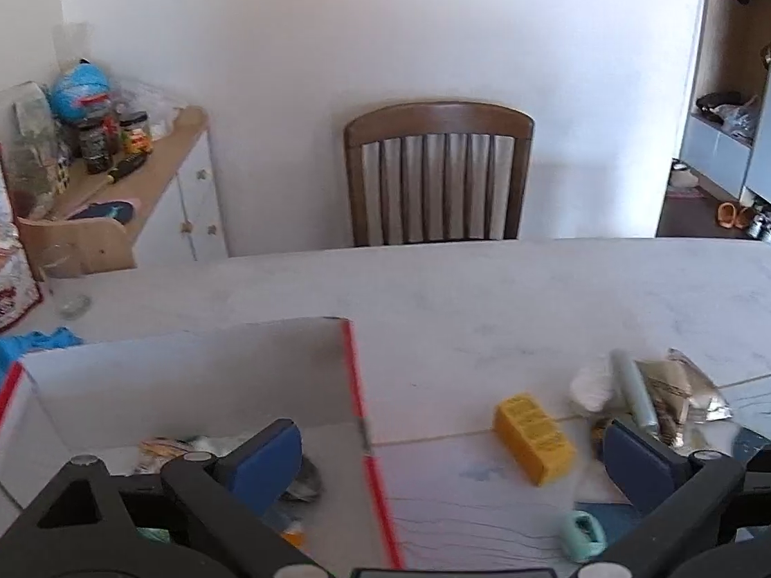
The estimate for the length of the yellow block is 3.1 inches.
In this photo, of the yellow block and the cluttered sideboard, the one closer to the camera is the yellow block.
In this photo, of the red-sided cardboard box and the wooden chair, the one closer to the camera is the red-sided cardboard box.
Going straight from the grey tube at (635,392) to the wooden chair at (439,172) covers 37.3 inches.
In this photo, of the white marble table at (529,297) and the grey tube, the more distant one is the white marble table.
